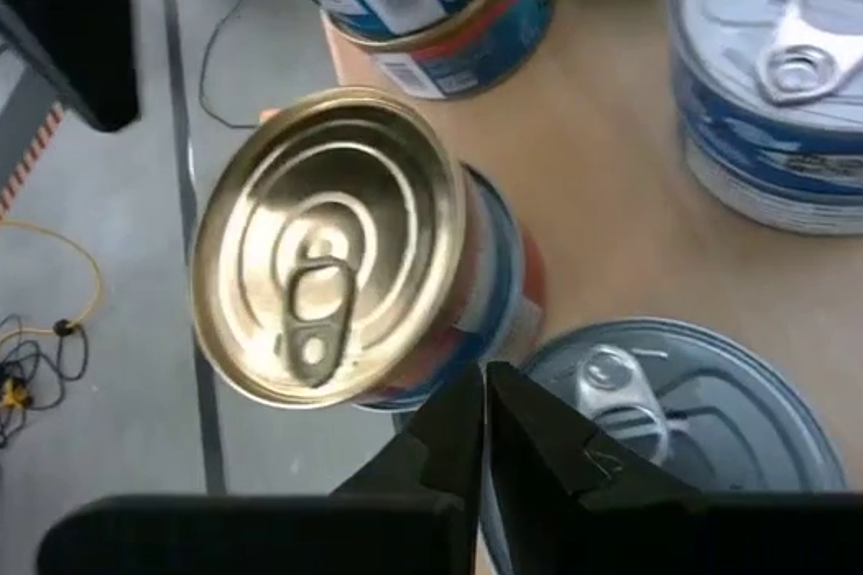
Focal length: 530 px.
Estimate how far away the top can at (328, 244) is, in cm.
12.7
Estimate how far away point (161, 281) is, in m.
1.602
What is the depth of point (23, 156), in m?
2.228
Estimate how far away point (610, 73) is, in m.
0.191
